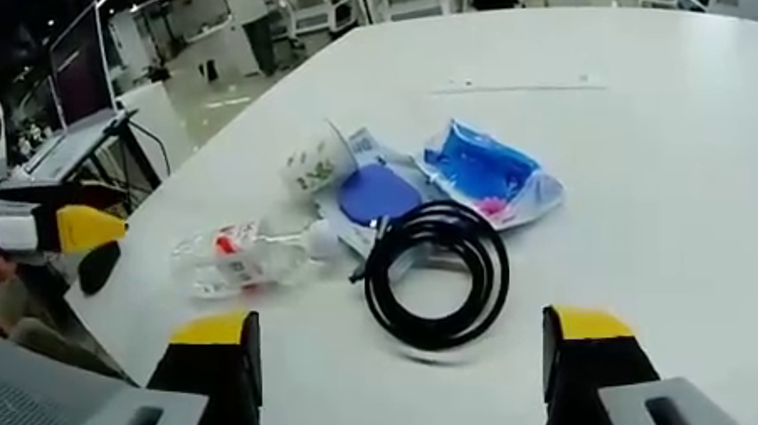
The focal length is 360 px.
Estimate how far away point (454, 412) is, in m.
0.187
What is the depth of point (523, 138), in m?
0.425
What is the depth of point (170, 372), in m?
0.064
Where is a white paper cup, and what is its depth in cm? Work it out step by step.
Location: (323, 162)
Edge pixels: (292, 189), (345, 143)
Span in pixels = √((345 − 292)² + (189 − 143)²) = 70 px
Physical span ≈ 7.8 cm
Depth = focal length × physical span / span in pixels = 360 × 7.8 / 70 = 40.1 cm
